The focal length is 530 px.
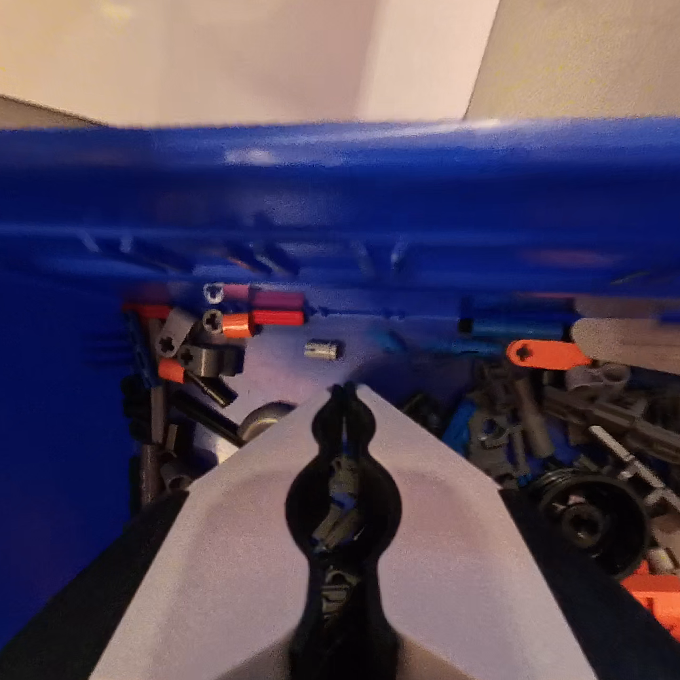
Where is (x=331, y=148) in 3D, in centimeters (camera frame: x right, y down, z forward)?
(-0.1, -2.0, 6.4)

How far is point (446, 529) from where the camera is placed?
0.082 m

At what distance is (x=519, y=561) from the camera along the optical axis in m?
0.075

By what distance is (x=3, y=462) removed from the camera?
4.86 inches

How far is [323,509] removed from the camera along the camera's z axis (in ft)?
0.345

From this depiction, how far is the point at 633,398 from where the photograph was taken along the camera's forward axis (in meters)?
0.142

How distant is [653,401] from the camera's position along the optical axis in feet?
0.466

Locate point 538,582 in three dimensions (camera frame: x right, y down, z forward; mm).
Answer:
(29, 36, 71)

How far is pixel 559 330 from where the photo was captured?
0.483 feet

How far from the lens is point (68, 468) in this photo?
14.3 centimetres

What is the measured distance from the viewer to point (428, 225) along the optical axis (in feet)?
0.263

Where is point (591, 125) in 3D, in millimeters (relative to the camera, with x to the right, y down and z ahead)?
(26, -21, 60)
